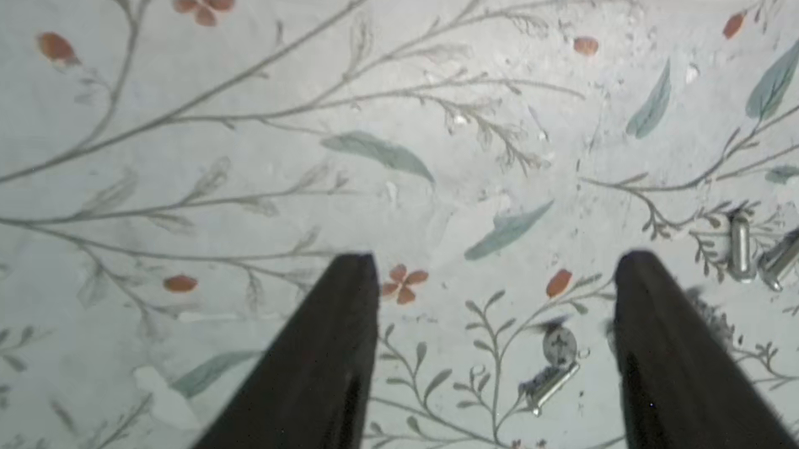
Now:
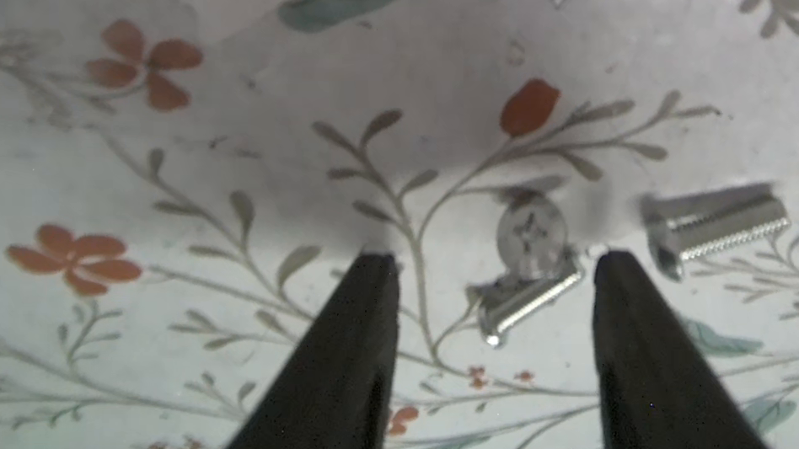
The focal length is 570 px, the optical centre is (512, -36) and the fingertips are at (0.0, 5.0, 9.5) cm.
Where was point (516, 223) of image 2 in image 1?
[551, 340]
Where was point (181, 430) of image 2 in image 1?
out of view
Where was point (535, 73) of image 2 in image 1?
[562, 266]
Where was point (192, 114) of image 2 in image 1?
[414, 304]
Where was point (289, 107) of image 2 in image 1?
[457, 295]
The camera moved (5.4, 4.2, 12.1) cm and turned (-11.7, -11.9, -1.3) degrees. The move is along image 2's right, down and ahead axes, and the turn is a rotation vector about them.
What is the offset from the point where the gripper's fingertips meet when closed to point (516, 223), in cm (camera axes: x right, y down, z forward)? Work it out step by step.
In image 1: (551, 340)
Lens distortion: small
Without the rotation = (551, 340) rotated by (11.7, 11.9, 1.3) degrees = (656, 202)
Parallax in x = 656 - 516 = 140 px
Pixels from centre = 656 - 512 = 144 px
Depth = (focal length · move right - pixels from centre · move ahead) / parallax = (570 · 5.4 - 144 · 12.1) / 140 = (3078 - 1742.4) / 140 = 1335.6 / 140 = 9.5 cm
Right of the camera ≈ 0.1 cm
Down from the camera ≈ 4.1 cm
From the fingertips = (right, down, depth) - fingertips = (0.1, 4.1, 9.5) - (0.0, 5.0, 9.5) = (0.1, -0.9, 0.0) cm
Between the fingers? yes
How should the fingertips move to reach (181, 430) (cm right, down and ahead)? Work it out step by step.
In image 1: out of view, so can't triangulate
Depth ≈ 13.0 cm
Right of the camera ≈ -7.5 cm
Down from the camera ≈ 10.0 cm
From the fingertips = (right, down, depth) - fingertips = (-7.5, 10.0, 13.0) - (0.0, 5.0, 9.5) = (-7.5, 5.0, 3.5) cm
Between the fingers? no
